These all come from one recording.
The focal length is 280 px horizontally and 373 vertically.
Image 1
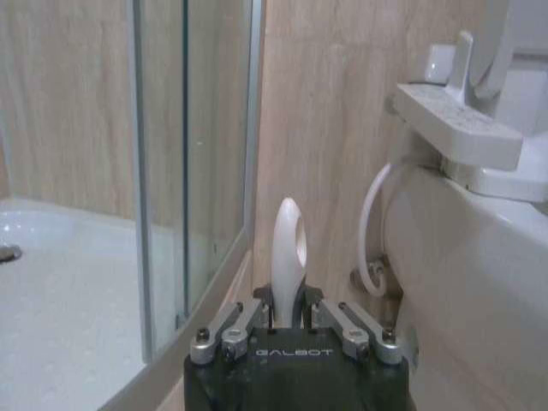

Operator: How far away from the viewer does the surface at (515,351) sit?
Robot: 326 mm
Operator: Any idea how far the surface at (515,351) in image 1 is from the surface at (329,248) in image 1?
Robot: 474 mm
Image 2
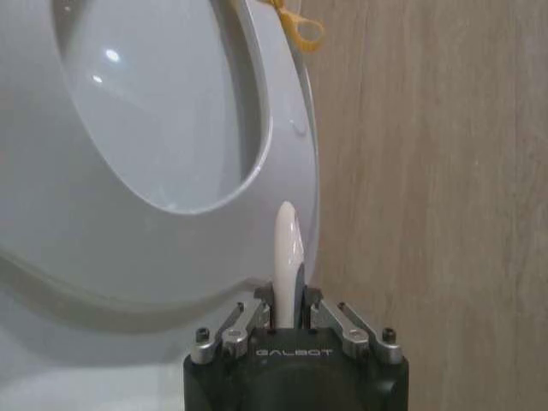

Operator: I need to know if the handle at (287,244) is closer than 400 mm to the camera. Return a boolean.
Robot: true
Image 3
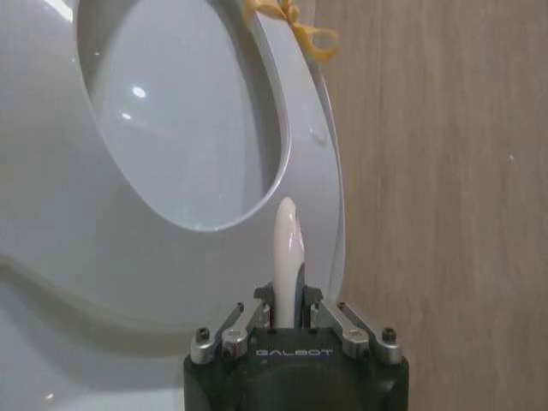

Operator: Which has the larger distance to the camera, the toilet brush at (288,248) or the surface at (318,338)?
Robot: the toilet brush at (288,248)
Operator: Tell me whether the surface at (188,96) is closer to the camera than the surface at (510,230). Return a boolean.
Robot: true
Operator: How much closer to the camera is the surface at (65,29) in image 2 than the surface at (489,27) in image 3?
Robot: 318 mm
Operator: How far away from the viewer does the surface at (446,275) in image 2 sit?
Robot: 512 mm
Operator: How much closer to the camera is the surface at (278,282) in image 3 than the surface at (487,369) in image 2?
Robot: 265 mm
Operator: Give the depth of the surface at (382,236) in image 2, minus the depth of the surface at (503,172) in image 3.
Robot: 129 mm
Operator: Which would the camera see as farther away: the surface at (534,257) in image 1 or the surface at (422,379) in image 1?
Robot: the surface at (422,379) in image 1
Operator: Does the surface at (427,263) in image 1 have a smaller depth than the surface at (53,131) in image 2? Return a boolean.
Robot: false
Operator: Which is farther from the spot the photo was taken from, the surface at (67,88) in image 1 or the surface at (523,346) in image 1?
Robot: the surface at (67,88) in image 1
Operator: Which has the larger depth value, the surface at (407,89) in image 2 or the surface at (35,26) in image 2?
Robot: the surface at (407,89) in image 2
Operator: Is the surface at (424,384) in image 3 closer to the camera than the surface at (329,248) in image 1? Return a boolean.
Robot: true
